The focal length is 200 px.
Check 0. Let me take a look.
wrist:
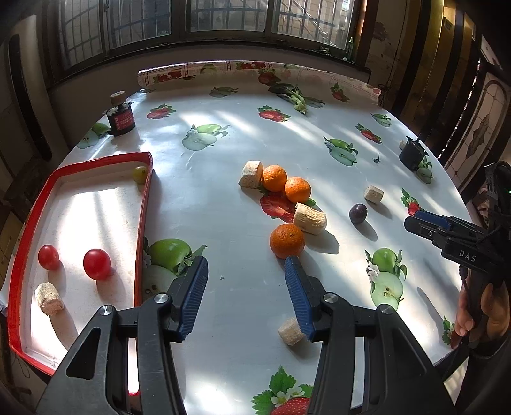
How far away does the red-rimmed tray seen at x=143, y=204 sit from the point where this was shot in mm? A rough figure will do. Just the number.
200

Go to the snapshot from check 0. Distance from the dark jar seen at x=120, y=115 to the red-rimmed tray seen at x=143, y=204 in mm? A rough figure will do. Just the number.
261

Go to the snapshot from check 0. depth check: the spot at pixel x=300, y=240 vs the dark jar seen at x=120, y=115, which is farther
dark jar seen at x=120, y=115

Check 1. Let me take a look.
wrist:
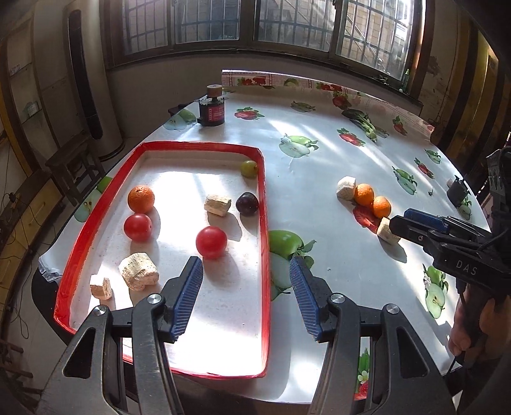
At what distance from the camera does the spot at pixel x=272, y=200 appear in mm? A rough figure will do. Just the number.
268

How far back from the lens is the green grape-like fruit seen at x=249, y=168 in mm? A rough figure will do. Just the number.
279

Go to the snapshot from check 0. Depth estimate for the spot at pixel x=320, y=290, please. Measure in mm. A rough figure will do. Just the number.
82

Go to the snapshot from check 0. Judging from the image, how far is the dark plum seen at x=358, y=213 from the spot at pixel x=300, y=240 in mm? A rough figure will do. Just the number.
104

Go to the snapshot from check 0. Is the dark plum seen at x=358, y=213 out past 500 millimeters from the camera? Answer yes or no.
no

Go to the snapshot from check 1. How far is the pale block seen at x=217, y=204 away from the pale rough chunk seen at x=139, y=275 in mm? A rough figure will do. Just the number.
116

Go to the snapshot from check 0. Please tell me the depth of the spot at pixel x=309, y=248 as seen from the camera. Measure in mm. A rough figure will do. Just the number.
212

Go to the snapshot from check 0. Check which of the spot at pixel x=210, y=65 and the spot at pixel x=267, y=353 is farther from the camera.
spot at pixel x=210, y=65

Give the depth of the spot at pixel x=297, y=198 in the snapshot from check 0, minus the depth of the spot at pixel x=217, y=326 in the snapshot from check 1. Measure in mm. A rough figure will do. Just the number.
80

